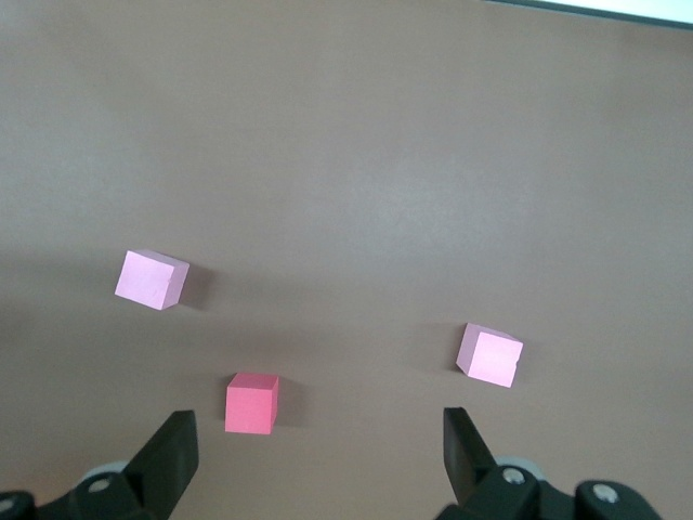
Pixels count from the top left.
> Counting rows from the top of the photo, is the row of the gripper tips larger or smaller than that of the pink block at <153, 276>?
The row number is larger for the gripper tips.
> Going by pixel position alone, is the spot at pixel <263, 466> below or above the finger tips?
The spot at pixel <263, 466> appears below the finger tips in the camera image.
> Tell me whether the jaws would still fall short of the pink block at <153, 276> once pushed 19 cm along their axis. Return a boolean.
True
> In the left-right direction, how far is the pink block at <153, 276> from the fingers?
With respect to the gripper tips, the lateral displacement of the pink block at <153, 276> is 23.4 cm to the left.
